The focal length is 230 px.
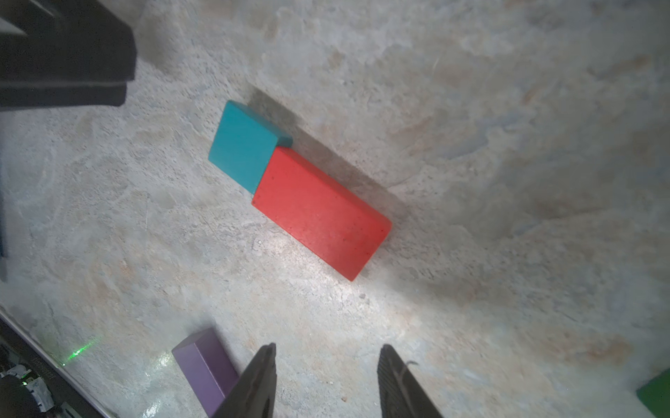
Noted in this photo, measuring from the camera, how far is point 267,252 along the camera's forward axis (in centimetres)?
14.1

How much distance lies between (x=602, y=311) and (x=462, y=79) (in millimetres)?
104

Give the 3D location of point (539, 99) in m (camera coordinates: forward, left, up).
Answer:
(0.087, -0.079, 0.042)

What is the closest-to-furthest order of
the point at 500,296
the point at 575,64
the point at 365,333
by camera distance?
the point at 575,64, the point at 500,296, the point at 365,333

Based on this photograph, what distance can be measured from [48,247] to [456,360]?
0.343 metres

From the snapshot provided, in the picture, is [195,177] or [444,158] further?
[195,177]

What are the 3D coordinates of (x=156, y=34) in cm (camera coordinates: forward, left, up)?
(13.4, 9.6, 9.8)

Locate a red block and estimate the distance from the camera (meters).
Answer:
[320, 213], 0.106 meters

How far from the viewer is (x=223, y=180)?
5.52 inches

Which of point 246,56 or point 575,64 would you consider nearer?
point 575,64

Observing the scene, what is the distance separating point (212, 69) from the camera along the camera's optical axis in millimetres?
127

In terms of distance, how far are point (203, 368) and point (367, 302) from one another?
0.403 feet

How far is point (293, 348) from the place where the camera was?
151 mm

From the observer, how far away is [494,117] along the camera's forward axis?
3.65 inches

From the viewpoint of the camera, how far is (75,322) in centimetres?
23.1

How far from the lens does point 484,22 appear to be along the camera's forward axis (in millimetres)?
87

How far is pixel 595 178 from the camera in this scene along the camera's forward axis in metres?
0.087

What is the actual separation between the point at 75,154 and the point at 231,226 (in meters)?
0.145
